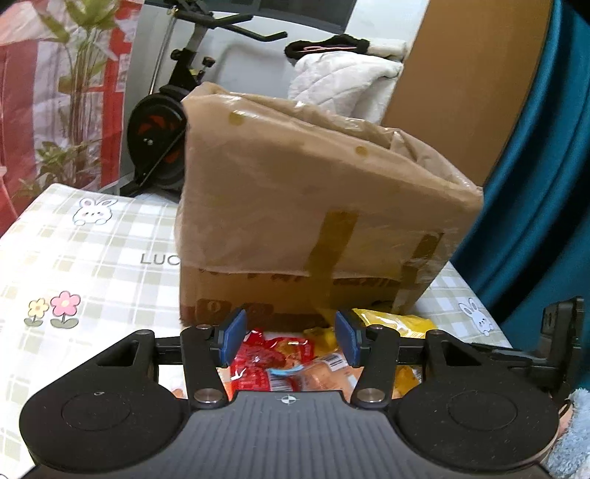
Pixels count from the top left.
How far does the camera sit from the checked tablecloth near (92, 258)? Answer in mm. A rough figure will do. Just the number. 283
At what distance from the camera does the cardboard box near (317, 206) appear? Answer in mm. A rough figure will do. Just the number. 195
I'm trying to figure out if pixel (191, 224) or the white quilted blanket near (343, 85) is closer to the camera. Which? pixel (191, 224)
What is the distance between the camera and the exercise bike near (166, 122)? Answer in mm. A rough figure will do. Just the number. 1051
Let me know the depth of the wooden panel near (472, 74). Answer in mm. A rough figure will do. Just the number. 449
